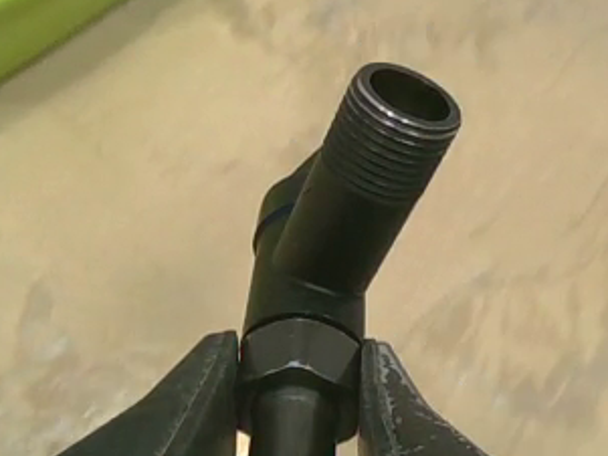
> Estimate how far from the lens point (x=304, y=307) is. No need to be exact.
149 millimetres
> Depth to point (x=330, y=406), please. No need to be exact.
137 millimetres
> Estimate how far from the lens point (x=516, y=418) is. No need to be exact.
379 millimetres
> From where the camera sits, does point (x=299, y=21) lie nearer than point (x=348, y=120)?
No
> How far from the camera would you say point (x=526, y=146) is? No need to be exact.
509 millimetres
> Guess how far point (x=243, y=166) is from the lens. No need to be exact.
445 millimetres
